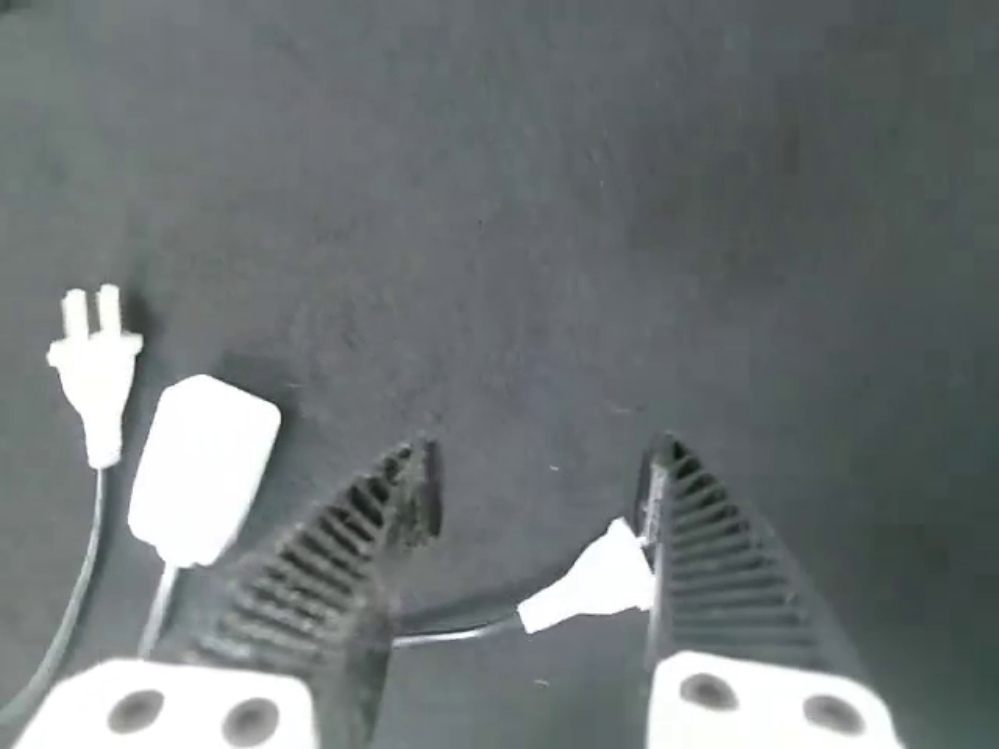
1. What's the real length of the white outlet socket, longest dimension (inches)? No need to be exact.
2 inches
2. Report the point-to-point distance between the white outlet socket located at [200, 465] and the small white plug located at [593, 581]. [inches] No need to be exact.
5 inches
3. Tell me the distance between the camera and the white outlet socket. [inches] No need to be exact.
8 inches
